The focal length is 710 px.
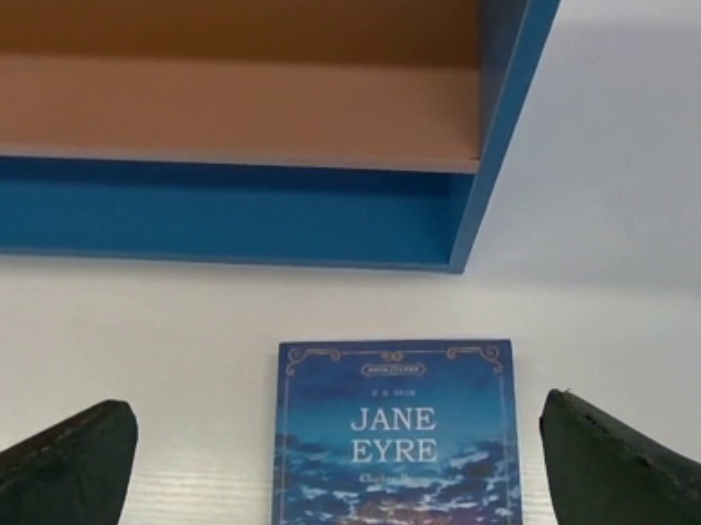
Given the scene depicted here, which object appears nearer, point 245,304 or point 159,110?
point 159,110

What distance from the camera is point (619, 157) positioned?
523 millimetres

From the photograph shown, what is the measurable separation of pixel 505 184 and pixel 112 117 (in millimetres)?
274

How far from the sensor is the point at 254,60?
1.261 ft

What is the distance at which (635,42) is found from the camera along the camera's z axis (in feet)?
1.854

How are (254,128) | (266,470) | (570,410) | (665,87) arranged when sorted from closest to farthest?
(570,410) < (254,128) < (266,470) < (665,87)

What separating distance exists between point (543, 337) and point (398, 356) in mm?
105

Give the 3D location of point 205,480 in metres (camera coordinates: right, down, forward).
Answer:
(-0.089, 0.134, 0.429)

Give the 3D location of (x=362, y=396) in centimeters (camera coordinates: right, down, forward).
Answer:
(0.7, 8.1, 42.4)

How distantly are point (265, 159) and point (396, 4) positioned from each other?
0.381 ft

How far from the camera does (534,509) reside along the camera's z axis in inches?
16.54

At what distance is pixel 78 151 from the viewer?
14.41 inches

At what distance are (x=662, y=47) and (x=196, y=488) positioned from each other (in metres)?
0.475

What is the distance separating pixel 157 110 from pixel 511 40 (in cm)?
18.3

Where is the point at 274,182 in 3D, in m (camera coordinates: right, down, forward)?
(-0.053, -0.055, 0.505)

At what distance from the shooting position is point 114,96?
1.234 feet

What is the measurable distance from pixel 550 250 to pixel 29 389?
0.359 meters

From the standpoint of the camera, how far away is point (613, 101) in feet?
1.780

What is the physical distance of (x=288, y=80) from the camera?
38.0 cm

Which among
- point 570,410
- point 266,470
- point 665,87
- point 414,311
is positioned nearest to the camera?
point 570,410

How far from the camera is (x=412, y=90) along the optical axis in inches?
14.86

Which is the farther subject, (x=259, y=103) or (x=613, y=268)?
(x=613, y=268)

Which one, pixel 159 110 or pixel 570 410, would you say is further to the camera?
pixel 159 110
